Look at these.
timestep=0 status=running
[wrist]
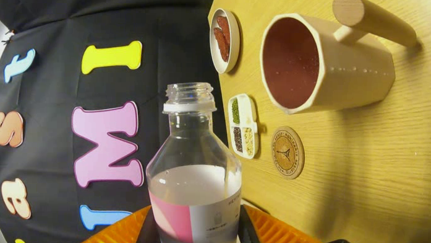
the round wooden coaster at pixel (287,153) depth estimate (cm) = 33.2
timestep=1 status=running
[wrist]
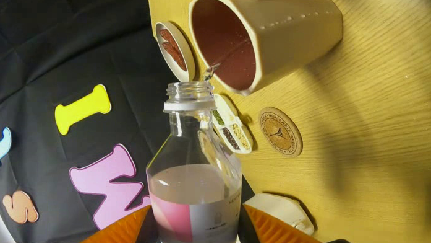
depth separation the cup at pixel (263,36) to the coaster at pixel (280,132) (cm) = 22.6
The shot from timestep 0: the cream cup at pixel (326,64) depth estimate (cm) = 10.4
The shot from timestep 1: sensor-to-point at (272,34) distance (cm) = 10.2
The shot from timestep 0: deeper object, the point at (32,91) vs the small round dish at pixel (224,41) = point at (32,91)
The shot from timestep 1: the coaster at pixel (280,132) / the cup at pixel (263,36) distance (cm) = 25.0
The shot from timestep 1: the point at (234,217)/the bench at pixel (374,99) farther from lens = bench at pixel (374,99)
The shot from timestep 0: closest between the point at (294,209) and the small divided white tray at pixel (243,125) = point at (294,209)
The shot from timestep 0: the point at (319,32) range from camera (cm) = 10.2
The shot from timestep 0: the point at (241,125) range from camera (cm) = 50.7
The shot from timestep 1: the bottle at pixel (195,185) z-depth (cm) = 10.2
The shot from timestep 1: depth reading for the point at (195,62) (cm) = 50.0
